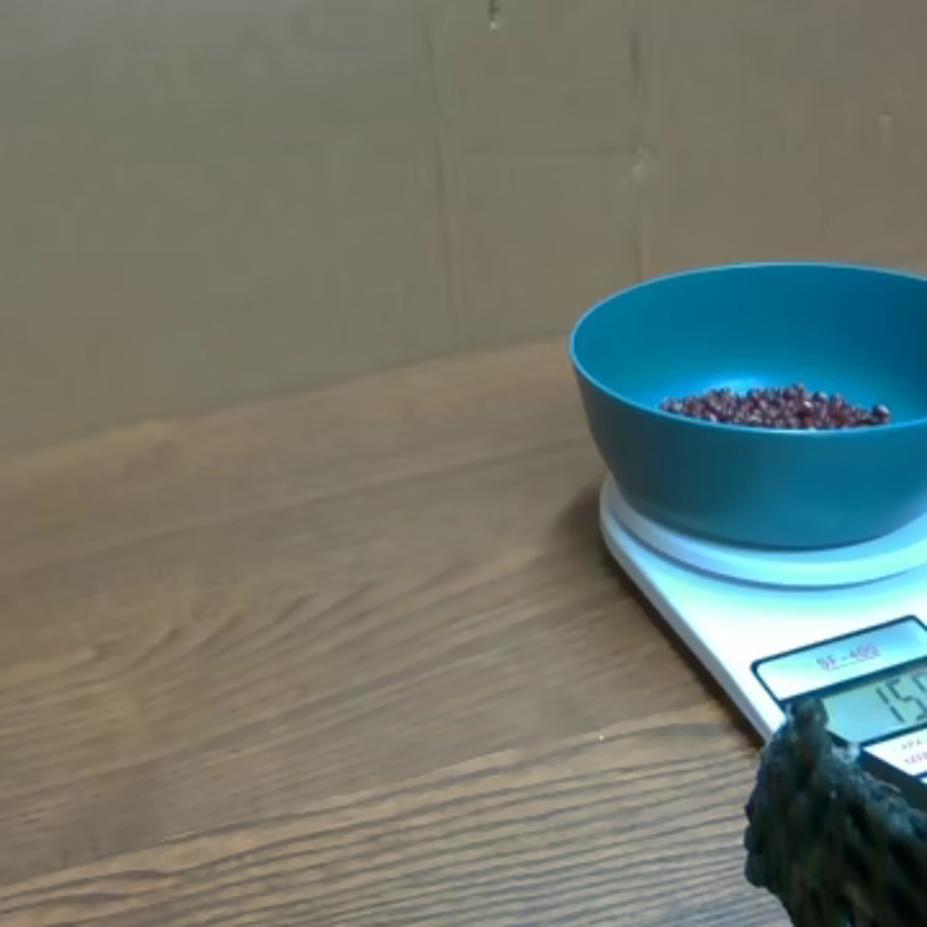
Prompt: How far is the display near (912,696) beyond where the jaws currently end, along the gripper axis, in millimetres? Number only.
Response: 145

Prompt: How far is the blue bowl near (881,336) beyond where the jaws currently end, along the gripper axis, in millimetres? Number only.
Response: 295

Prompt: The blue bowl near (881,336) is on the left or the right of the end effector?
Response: right

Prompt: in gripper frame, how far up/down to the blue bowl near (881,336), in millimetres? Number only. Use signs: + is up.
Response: -41

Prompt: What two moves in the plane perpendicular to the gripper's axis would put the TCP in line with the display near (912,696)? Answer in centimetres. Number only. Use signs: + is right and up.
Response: [18.1, -11.9]

